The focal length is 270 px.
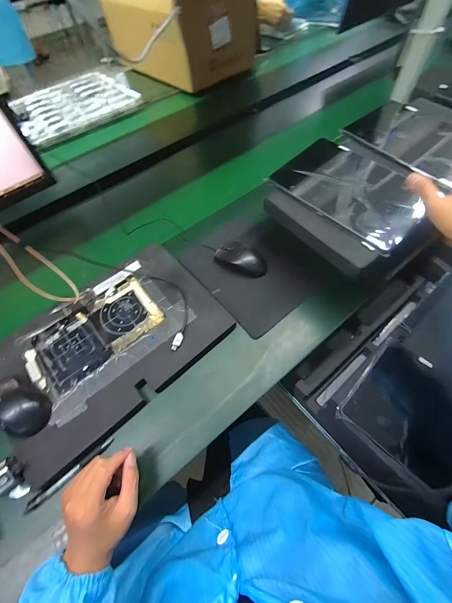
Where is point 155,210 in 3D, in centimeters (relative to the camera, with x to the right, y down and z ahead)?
(-17.4, -22.4, 66.1)

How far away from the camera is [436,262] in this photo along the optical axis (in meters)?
0.65

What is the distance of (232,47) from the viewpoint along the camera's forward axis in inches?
37.38

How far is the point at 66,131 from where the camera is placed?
875 mm

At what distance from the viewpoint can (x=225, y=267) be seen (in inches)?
22.95

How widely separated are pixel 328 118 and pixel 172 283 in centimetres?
86.2

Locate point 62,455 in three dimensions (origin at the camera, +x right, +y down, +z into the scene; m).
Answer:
(-0.236, 0.222, 0.385)

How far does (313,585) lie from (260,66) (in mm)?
1413

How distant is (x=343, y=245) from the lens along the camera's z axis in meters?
0.44

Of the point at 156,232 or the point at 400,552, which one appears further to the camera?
the point at 156,232

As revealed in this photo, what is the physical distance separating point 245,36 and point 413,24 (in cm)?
54.6

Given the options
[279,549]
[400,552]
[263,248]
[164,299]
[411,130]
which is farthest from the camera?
[411,130]

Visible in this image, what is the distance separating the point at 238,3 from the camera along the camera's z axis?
0.88m

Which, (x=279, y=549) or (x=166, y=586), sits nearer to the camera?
(x=279, y=549)

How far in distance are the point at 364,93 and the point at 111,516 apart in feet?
4.12

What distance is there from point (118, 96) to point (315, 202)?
0.93 metres

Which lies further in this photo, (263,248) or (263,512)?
(263,248)

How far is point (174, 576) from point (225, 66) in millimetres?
1374

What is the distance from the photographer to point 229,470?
0.57 metres

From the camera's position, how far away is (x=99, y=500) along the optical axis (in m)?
0.31

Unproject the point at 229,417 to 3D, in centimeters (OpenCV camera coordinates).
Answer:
(0.5, 19.1, 44.2)

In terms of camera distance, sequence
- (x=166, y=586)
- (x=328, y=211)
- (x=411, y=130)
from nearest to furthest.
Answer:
(x=166, y=586)
(x=328, y=211)
(x=411, y=130)

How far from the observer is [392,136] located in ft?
2.96
